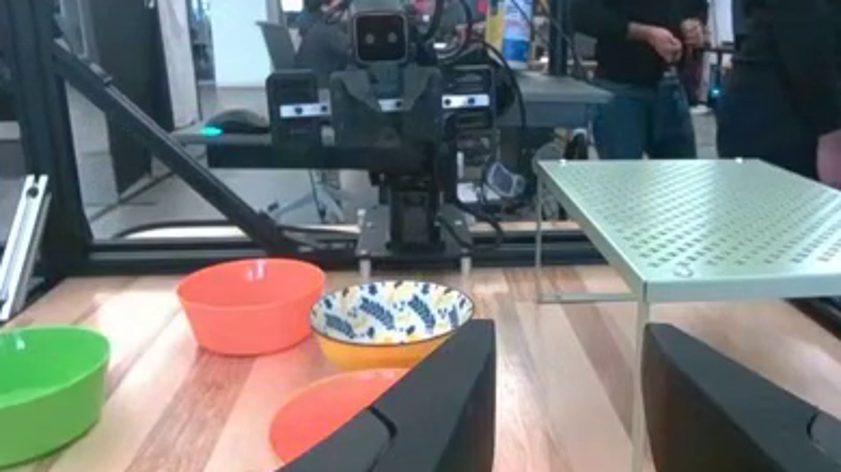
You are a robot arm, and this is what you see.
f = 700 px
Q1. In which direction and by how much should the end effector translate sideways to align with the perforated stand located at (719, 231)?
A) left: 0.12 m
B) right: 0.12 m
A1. B

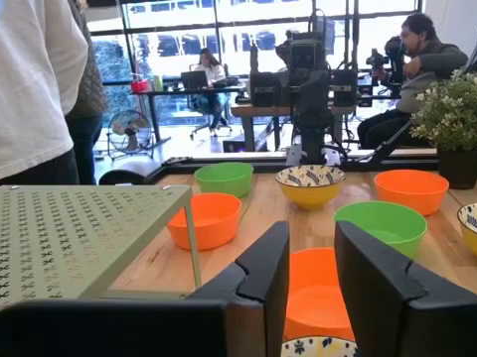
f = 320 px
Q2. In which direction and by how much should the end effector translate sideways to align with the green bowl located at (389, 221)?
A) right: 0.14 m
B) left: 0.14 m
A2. A

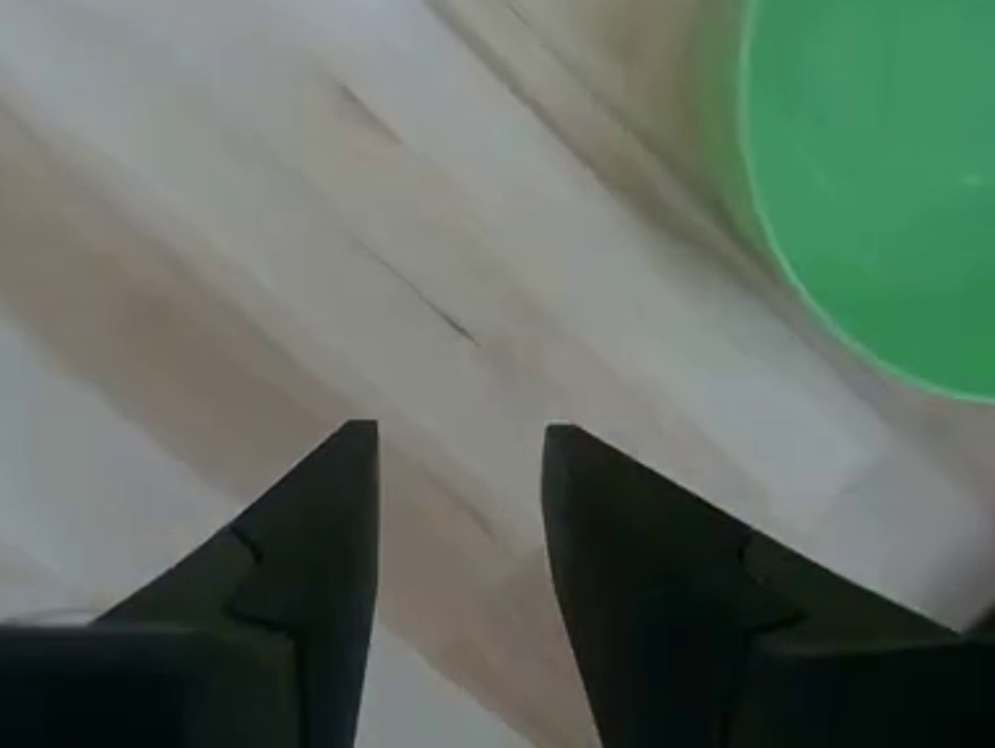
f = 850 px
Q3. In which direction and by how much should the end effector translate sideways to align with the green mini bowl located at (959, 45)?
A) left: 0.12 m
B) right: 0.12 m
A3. B

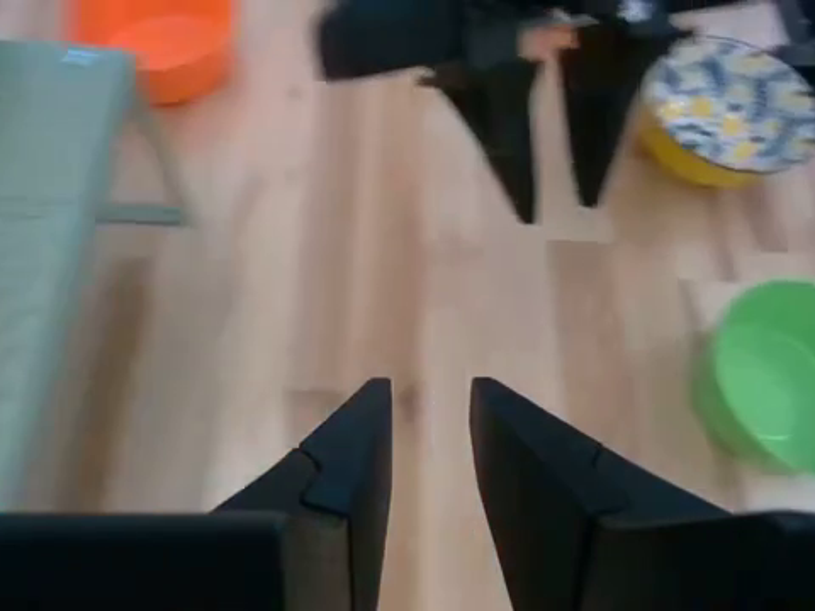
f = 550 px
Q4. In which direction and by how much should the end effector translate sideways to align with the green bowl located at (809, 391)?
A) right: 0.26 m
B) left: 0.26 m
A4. A

